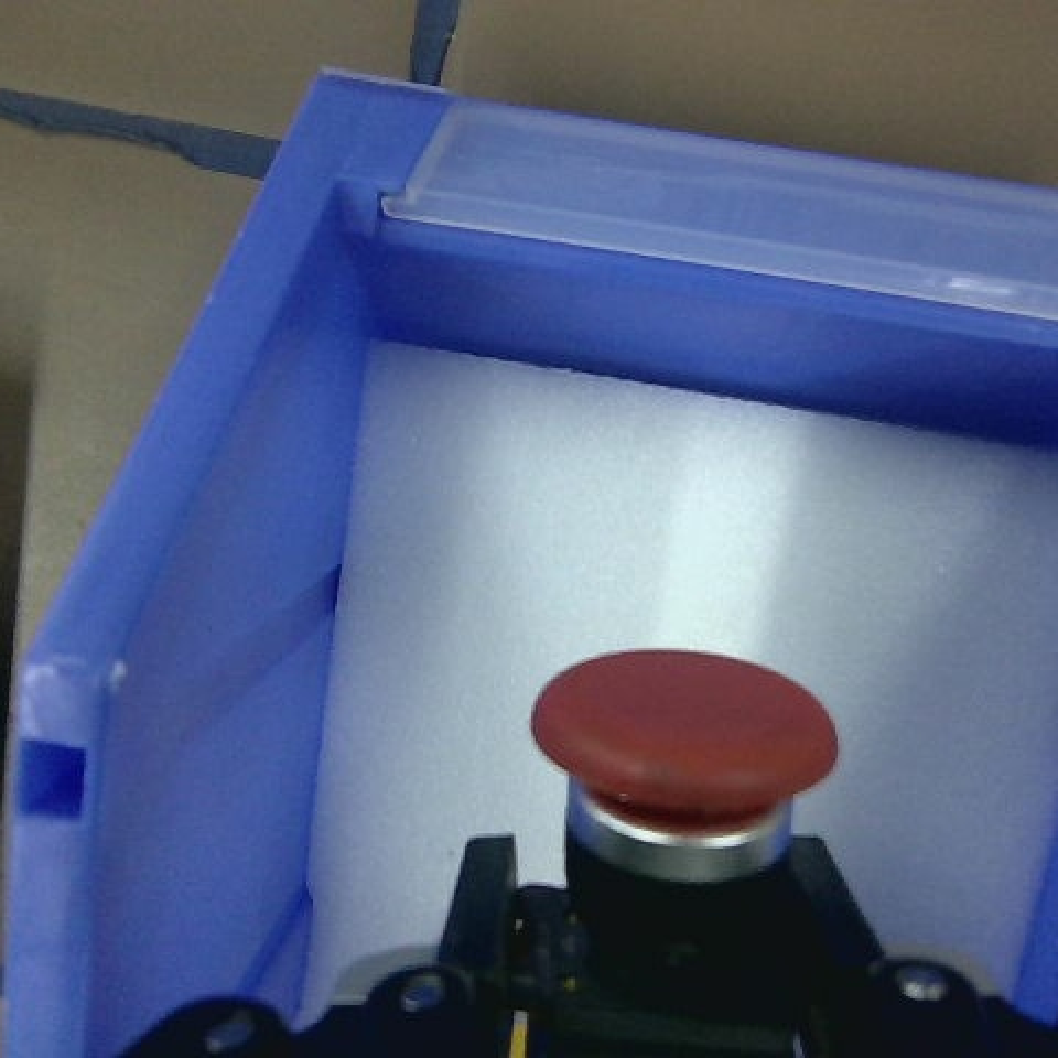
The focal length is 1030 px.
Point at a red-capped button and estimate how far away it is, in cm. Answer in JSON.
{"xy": [679, 737], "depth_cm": 13.3}
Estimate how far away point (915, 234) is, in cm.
19.3
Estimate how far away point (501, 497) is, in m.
0.230
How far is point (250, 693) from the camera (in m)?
0.182
